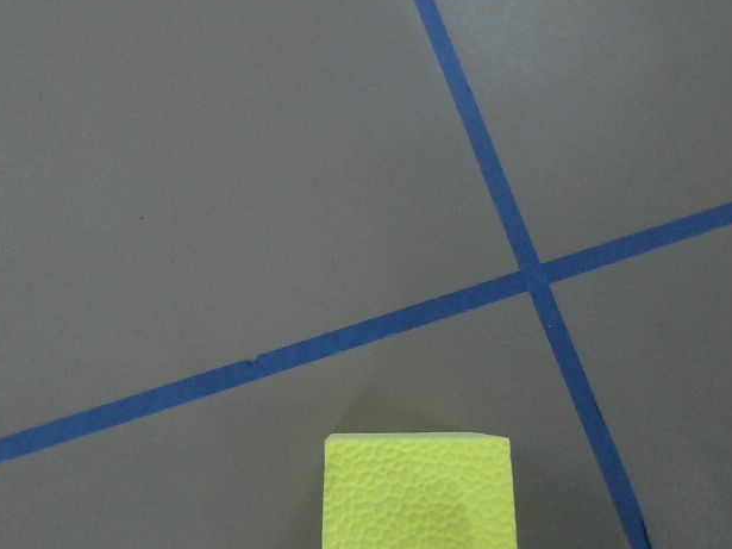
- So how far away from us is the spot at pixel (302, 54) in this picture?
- As far as I can tell, the spot at pixel (302, 54) is 28.0 cm from the camera.
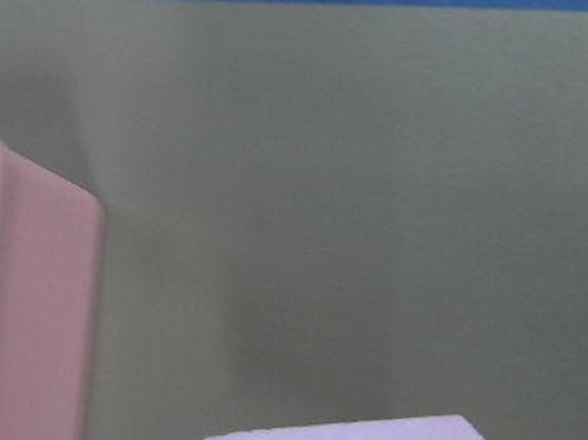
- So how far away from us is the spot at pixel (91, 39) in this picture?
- As far as I can tell, the spot at pixel (91, 39) is 32.8 cm from the camera.
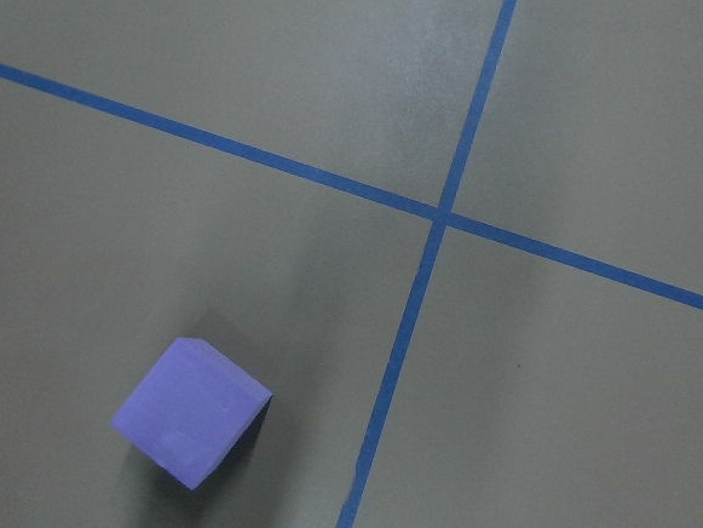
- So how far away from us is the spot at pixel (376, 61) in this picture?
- As far as I can tell, the spot at pixel (376, 61) is 41.5 cm from the camera.
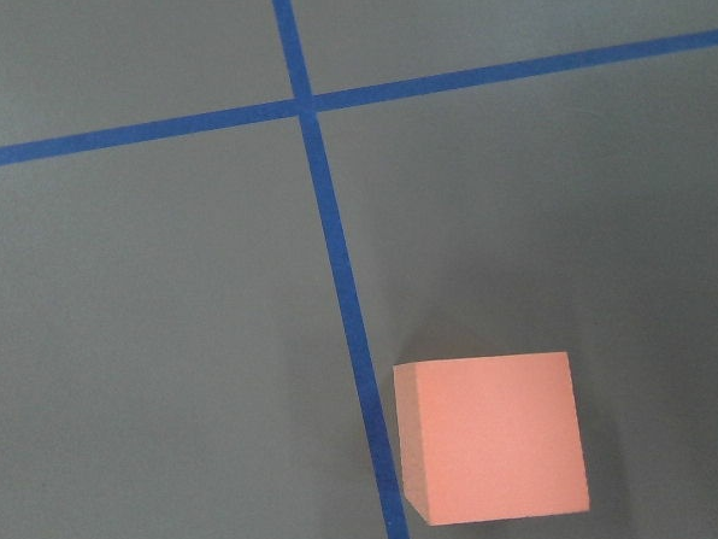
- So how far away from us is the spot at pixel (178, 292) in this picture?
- As far as I can tell, the spot at pixel (178, 292) is 28.0 cm from the camera.
